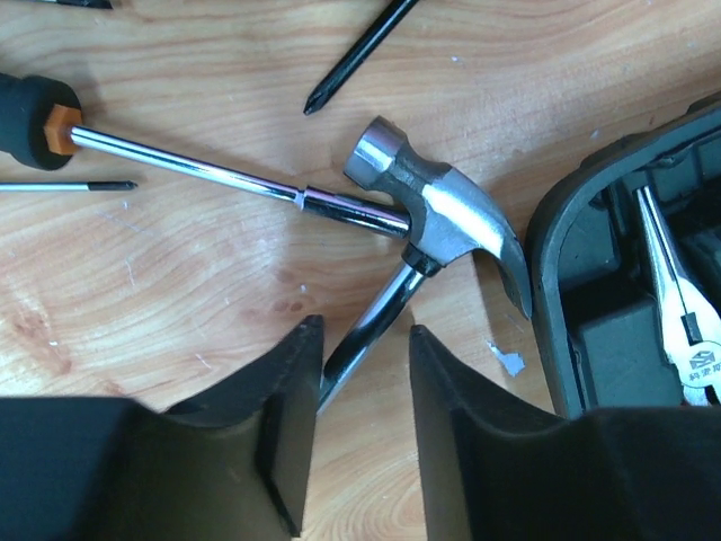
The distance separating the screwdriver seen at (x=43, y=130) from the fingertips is 0.111 m.
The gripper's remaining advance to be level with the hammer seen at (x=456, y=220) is 0.008 m.
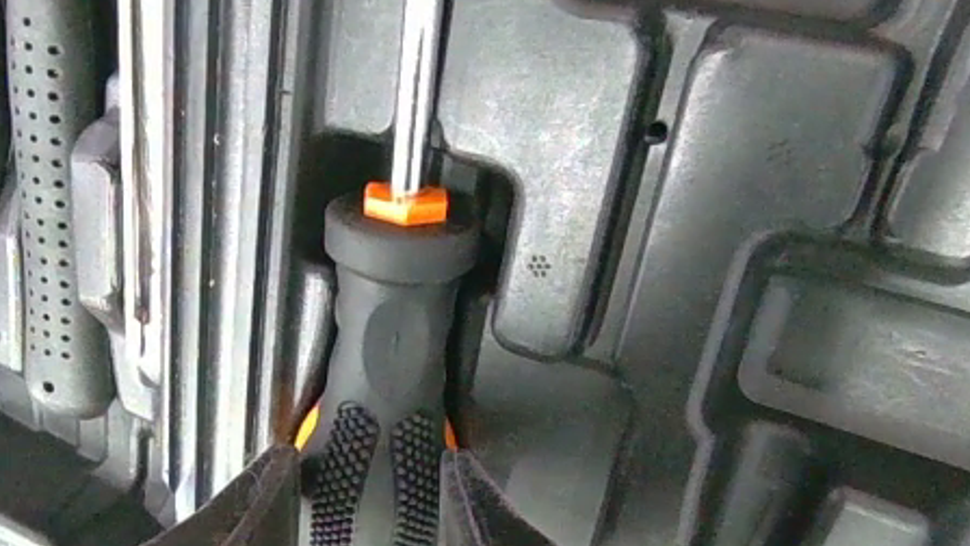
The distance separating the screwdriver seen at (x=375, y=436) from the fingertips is 0.011 m.
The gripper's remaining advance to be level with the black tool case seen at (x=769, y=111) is 0.010 m.
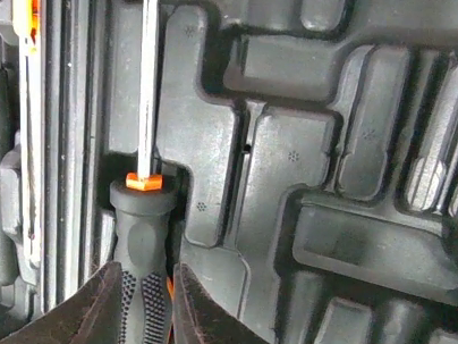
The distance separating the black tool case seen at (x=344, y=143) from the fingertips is 0.075 m.
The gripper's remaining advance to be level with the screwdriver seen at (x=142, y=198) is 0.023 m.
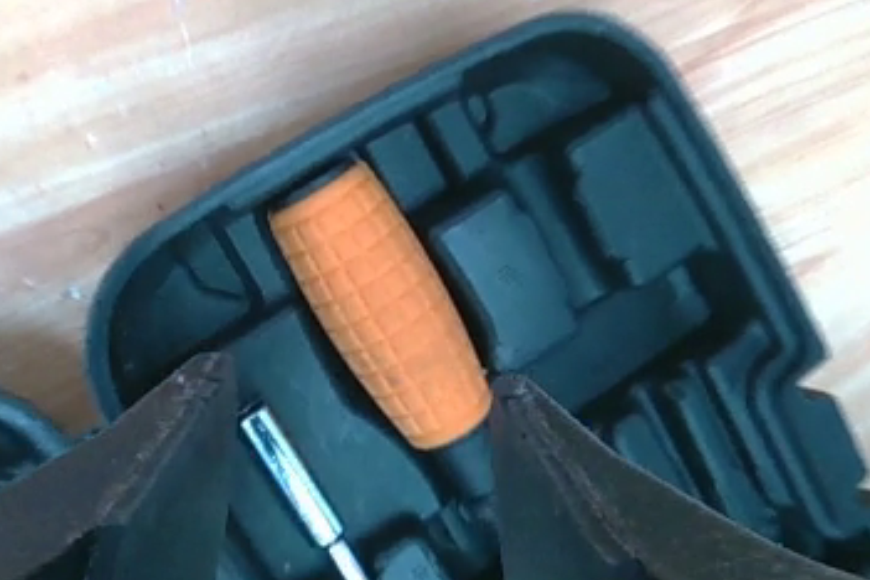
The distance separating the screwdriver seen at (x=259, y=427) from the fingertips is 0.063 m.
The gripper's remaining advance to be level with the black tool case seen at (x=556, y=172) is 0.077 m.
